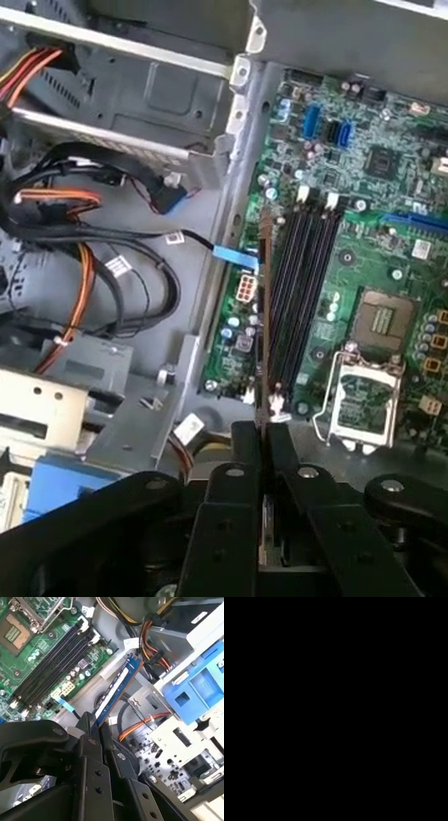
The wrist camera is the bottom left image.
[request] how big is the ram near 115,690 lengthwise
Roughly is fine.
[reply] 47 mm.
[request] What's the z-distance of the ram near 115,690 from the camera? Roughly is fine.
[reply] 148 mm.
